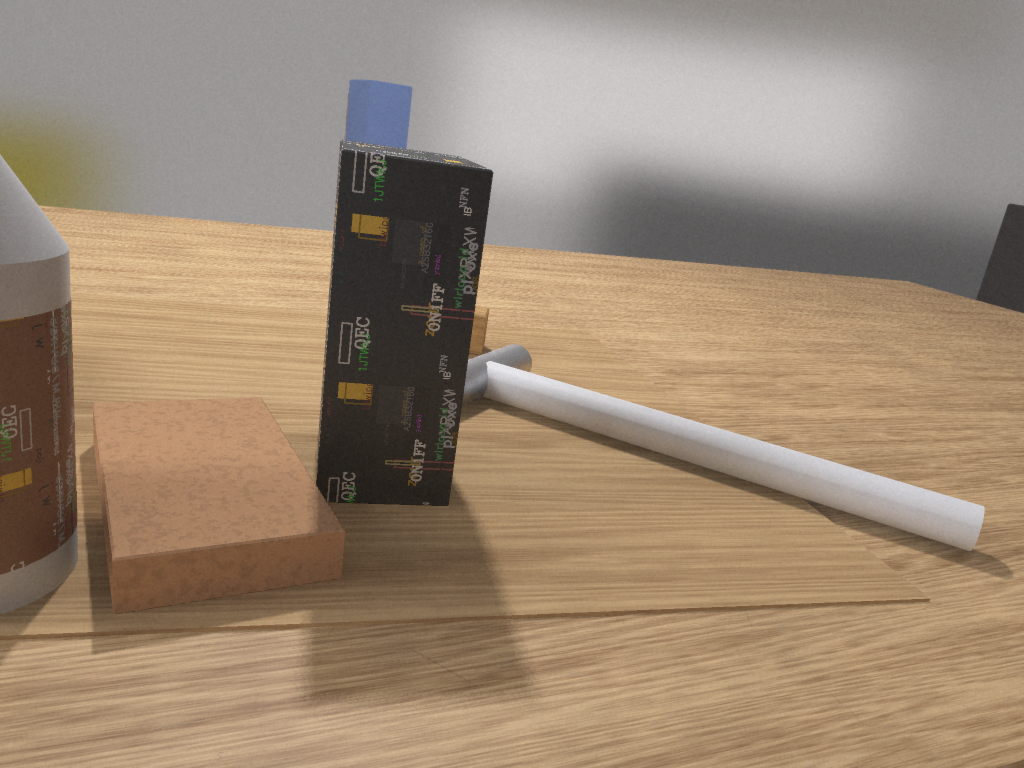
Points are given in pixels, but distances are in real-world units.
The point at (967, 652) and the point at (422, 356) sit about 26.2cm from each other.
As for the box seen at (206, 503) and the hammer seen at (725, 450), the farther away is the hammer.
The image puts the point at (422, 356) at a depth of 34.9cm.
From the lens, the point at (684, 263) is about 137.6cm away.
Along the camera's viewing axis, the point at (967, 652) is 32.5cm out.
